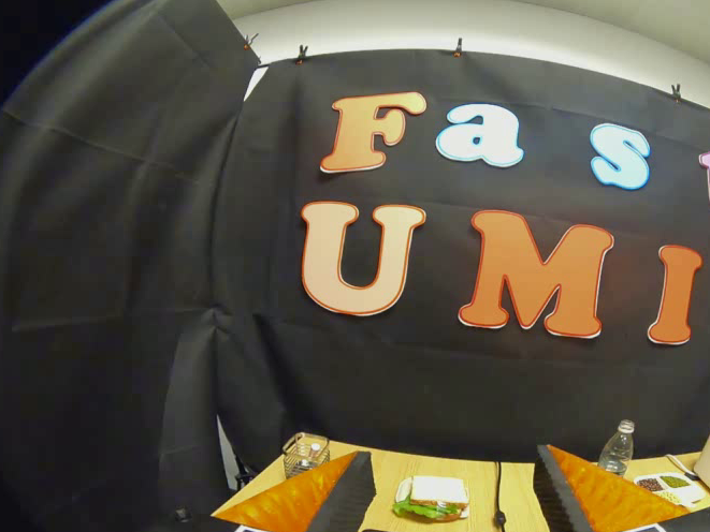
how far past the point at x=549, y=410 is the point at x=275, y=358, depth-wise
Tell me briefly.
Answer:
Just about 28.2 cm.
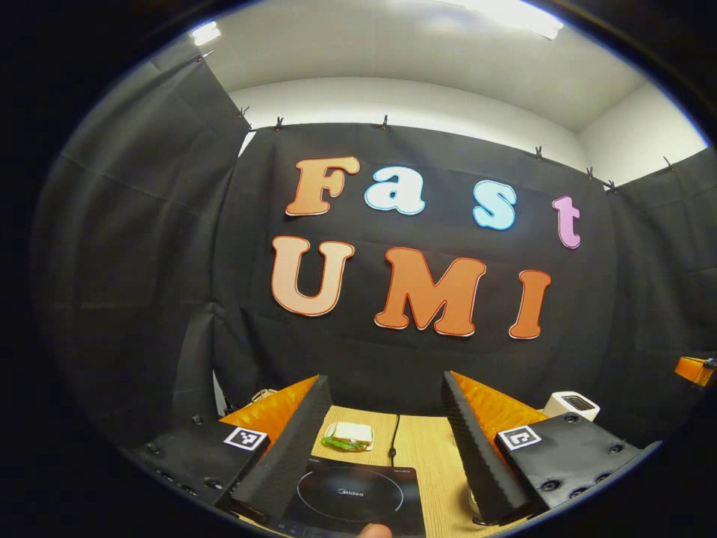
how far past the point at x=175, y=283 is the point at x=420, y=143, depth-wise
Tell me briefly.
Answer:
Just about 17.1 cm.
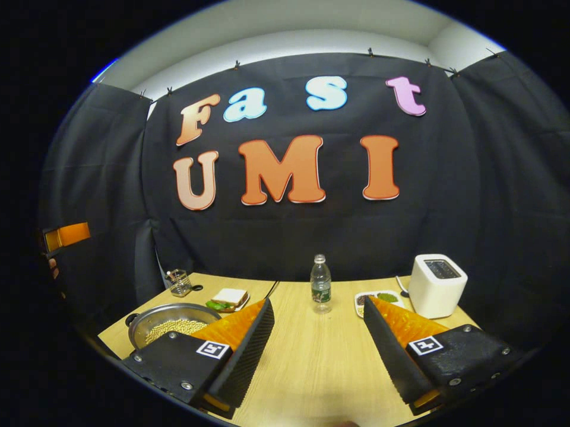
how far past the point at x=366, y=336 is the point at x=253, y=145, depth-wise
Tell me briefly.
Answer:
Just about 40.4 cm.
